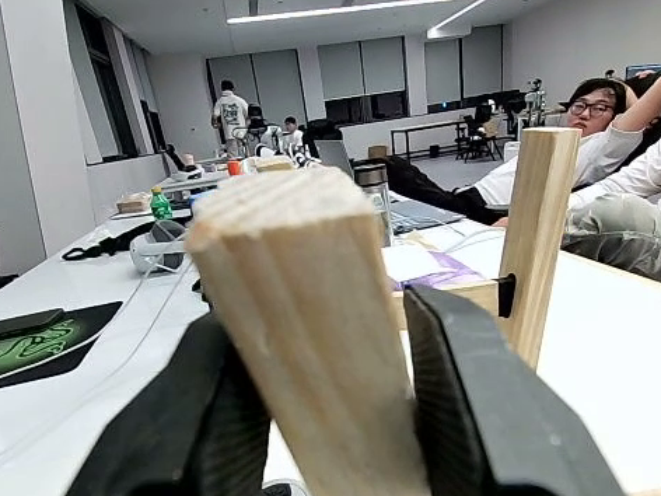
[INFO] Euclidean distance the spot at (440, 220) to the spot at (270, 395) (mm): 1012
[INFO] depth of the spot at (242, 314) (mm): 65
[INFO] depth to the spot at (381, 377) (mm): 70
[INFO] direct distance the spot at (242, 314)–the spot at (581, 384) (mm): 419
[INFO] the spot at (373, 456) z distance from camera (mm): 75
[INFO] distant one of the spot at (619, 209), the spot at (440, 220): spot at (440, 220)
